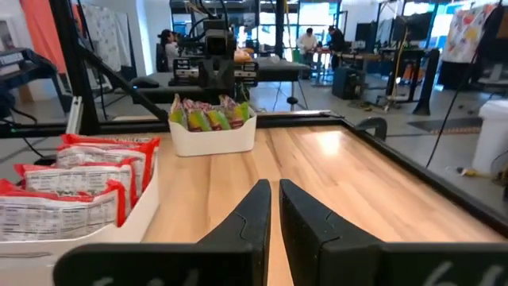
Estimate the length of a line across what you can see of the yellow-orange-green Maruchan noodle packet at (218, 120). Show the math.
Actual span ~ 4.7 cm
Edge pixels: (214, 109), (222, 129)
Span in the image = sqrt((222 - 214)**2 + (129 - 109)**2) = 22 px
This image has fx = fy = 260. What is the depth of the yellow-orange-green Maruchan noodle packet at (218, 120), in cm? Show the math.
Distance from the camera = focal length * actual span / span in the image = 260 * 4.7 / 22 = 55.5 cm
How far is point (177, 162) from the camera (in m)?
0.547
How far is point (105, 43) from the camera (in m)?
3.848
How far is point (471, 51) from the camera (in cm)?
371.0
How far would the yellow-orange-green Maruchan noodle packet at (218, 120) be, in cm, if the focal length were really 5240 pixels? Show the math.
Distance from the camera = focal length * actual span / span in the image = 5240 * 4.7 / 22 = 1119.5 cm
